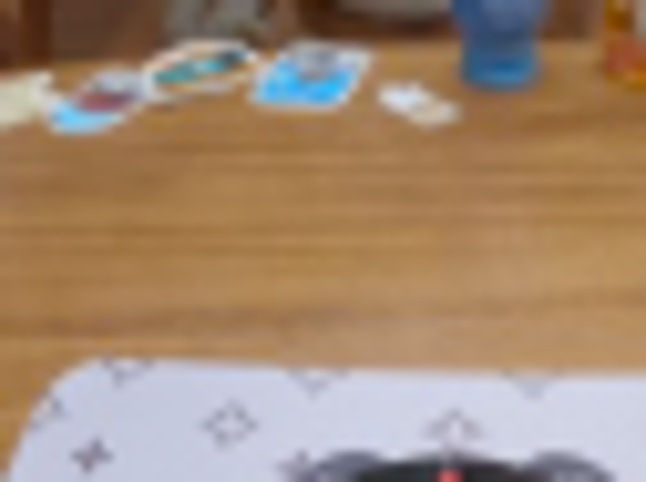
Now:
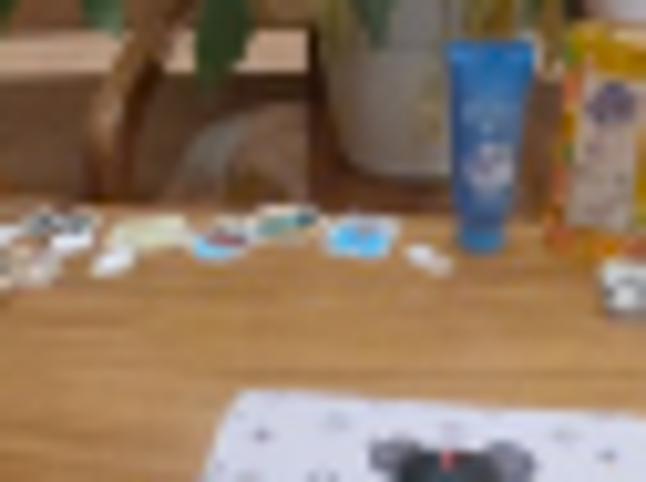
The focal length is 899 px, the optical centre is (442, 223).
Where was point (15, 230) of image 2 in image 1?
out of view
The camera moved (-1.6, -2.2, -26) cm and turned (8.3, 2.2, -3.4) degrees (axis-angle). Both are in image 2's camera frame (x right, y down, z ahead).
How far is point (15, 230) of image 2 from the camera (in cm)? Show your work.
In image 1: out of view, so can't triangulate
Depth by eye ≈ 67.6 cm
